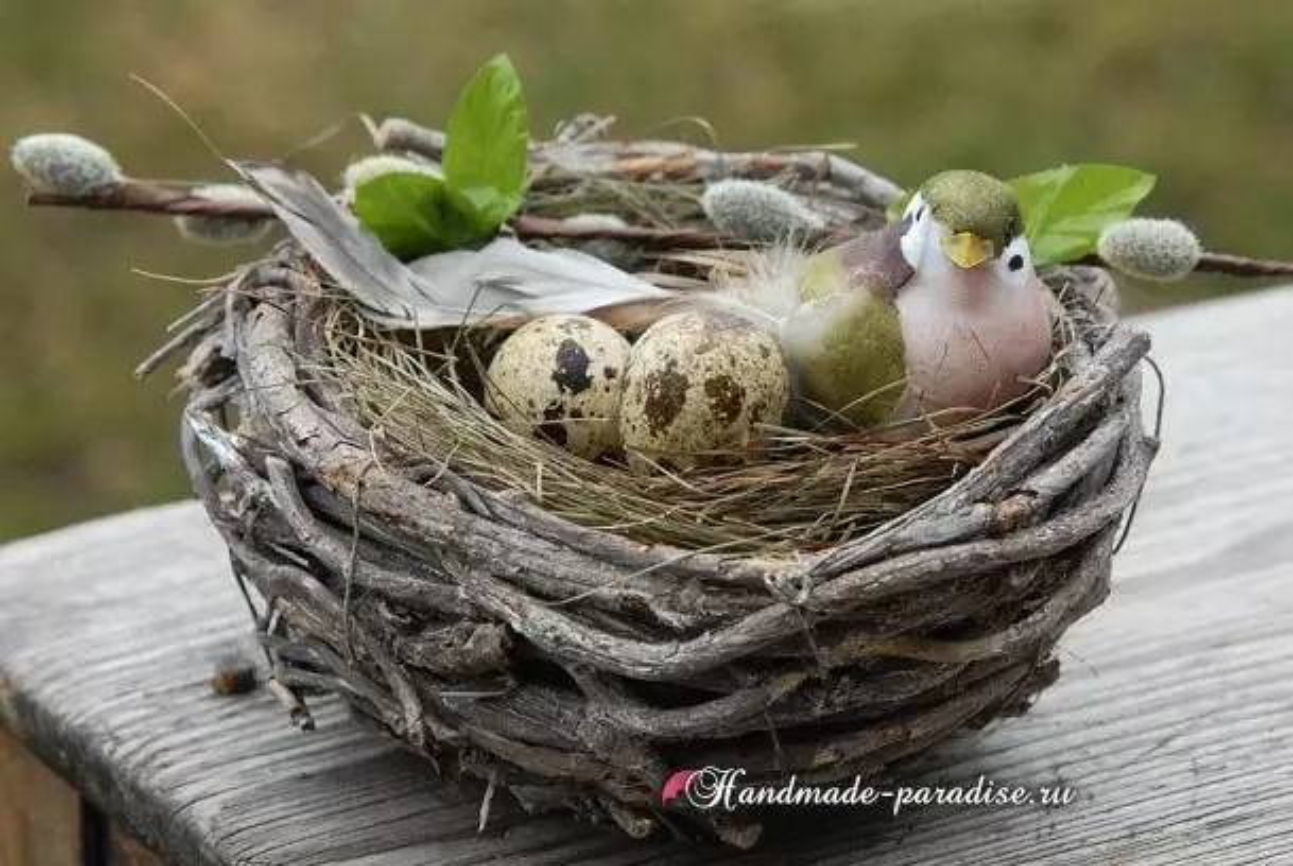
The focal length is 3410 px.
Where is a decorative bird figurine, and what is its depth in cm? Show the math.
Position in the image: (911, 310)
Edge pixels: (784, 349), (1035, 272)
Size in pixels = √((1035 − 784)² + (349 − 272)²) = 263 px
Actual size ≈ 4.7 cm
Depth = focal length × actual size / size in pixels = 3410 × 4.7 / 263 = 60.9 cm
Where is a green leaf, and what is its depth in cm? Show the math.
Position in the image: (489, 145)
Edge pixels: (483, 232), (497, 56)
Size in pixels = √((497 − 483)² + (232 − 56)²) = 177 px
Actual size ≈ 3.4 cm
Depth = focal length × actual size / size in pixels = 3410 × 3.4 / 177 = 65.5 cm
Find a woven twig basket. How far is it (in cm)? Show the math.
Position in the image: (642, 618)
Edge pixels: (234, 559), (1100, 601)
Size in pixels = √((1100 − 234)² + (601 − 559)²) = 867 px
Actual size ≈ 14.4 cm
Depth = focal length × actual size / size in pixels = 3410 × 14.4 / 867 = 56.6 cm
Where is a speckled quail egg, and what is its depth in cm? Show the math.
Position in the image: (701, 391)
Edge pixels: (625, 442), (776, 340)
Size in pixels = √((776 − 625)² + (442 − 340)²) = 182 px
Actual size ≈ 3.2 cm
Depth = focal length × actual size / size in pixels = 3410 × 3.2 / 182 = 60.0 cm
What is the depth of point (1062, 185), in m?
0.65
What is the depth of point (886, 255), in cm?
61.7
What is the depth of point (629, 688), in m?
0.56
